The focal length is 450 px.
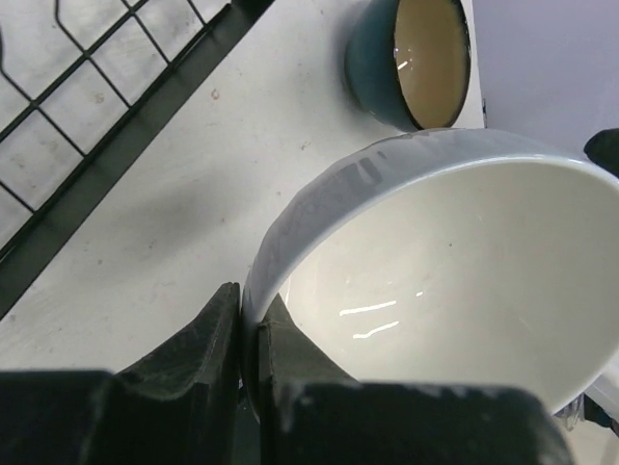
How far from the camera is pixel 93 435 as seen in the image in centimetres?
3.1

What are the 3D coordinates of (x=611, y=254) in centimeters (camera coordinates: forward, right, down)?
(13.6, 8.6, 0.6)

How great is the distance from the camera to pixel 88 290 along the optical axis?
237 millimetres

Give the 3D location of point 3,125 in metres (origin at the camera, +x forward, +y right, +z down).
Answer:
(0.200, -0.145, -0.051)

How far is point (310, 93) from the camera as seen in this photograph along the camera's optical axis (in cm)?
35.8

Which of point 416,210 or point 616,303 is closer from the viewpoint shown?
point 616,303

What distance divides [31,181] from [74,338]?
3.41 inches

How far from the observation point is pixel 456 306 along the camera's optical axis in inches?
7.00

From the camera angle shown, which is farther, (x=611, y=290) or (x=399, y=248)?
(x=399, y=248)

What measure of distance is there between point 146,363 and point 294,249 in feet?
0.135

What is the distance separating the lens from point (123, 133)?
9.13 inches

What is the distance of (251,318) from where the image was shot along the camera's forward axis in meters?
0.108

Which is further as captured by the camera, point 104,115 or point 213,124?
point 213,124

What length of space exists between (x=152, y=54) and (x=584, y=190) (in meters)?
0.228

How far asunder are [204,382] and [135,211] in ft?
0.684

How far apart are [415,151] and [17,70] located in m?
0.199

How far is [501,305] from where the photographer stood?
16.9cm

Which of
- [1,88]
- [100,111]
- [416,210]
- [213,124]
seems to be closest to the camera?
[416,210]

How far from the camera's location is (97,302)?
0.791ft

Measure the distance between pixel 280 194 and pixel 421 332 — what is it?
0.188 metres

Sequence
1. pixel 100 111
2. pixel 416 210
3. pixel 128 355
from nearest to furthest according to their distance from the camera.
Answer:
pixel 416 210, pixel 100 111, pixel 128 355

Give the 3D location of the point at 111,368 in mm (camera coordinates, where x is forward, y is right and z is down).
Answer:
(251, -116, 80)

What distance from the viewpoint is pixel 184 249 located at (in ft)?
0.925
